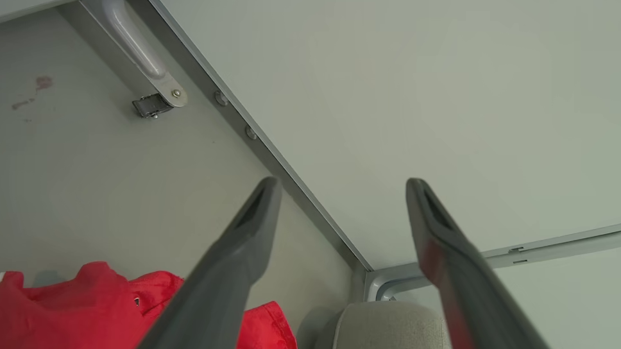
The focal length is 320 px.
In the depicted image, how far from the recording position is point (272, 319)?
44.7 centimetres

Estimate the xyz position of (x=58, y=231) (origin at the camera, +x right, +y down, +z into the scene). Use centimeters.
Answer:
(-33.0, 7.5, 42.7)

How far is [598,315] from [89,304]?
1235 mm

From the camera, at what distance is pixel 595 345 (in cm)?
94.2

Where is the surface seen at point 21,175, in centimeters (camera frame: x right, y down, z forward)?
(-36.7, 0.1, 41.2)

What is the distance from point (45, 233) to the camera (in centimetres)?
41.4

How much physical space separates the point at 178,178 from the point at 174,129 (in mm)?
98

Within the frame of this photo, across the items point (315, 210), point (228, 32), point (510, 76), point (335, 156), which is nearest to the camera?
point (510, 76)

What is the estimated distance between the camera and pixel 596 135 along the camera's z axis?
0.53 m

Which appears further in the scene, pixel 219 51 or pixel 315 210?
pixel 315 210

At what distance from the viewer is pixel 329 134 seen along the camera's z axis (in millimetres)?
678

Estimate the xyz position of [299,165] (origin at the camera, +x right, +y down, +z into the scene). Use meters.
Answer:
(-0.022, -0.021, 0.755)

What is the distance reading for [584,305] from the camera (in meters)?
0.83

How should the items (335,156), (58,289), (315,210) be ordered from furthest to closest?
(315,210)
(335,156)
(58,289)

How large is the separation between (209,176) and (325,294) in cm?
44.9

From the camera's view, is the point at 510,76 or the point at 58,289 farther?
the point at 510,76

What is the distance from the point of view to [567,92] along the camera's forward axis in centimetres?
49.6

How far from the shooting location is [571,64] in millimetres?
467

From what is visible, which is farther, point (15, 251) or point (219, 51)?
point (219, 51)

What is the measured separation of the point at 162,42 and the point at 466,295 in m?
0.75

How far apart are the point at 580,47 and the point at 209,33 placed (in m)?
0.63

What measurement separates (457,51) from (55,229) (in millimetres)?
648

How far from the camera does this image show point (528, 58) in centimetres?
48.0
